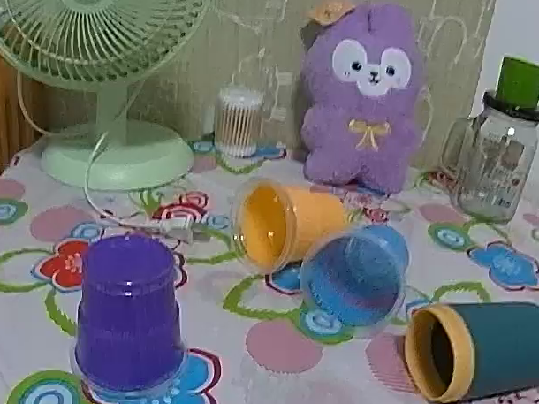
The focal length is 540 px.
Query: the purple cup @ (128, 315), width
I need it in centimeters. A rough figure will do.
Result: Just about 6 centimeters.
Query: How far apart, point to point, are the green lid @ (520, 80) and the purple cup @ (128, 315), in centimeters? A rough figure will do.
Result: approx 48 centimeters
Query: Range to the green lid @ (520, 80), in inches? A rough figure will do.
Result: The camera is 20 inches from the green lid @ (520, 80).
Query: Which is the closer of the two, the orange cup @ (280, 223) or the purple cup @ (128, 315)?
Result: I'd say the purple cup.
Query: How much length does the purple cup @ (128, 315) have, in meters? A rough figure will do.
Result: Looks like 0.09 meters.
